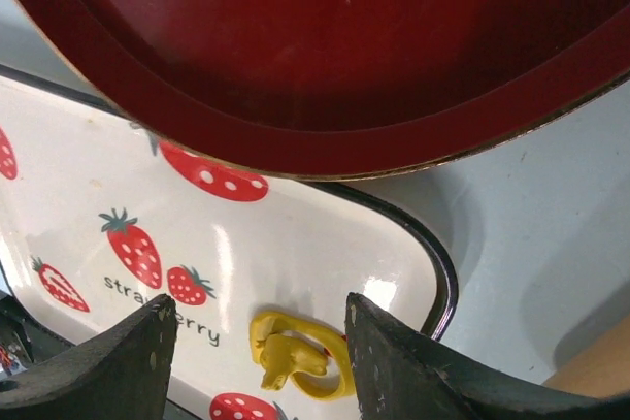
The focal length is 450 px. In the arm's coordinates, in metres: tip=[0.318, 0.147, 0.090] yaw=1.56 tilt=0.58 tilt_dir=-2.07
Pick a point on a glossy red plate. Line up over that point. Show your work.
Glossy red plate: pixel (310, 88)
Where the gripper would land: (341, 206)
Gap right in the picture ≈ -0.019 m
Gap up in the picture ≈ 0.049 m
Picture right, in the arm's axes = (cos(yaw), sin(yaw)) = (cos(1.56), sin(1.56)) = (0.011, 1.000)
Picture up, in the arm's axes = (-sin(yaw), cos(yaw)) = (-1.000, 0.011)
Move = gap right × picture right + gap up × picture up = -0.019 × (0.011, 1.000) + 0.049 × (-1.000, 0.011) = (-0.049, -0.018) m
Goal = tip + move = (0.318, 0.147) + (-0.049, -0.018) = (0.269, 0.129) m
Length of the move = √((-0.049)² + (-0.018)²) = 0.052 m
Lined up before moving (within 0.02 m)? 0.052 ≥ 0.02, so no
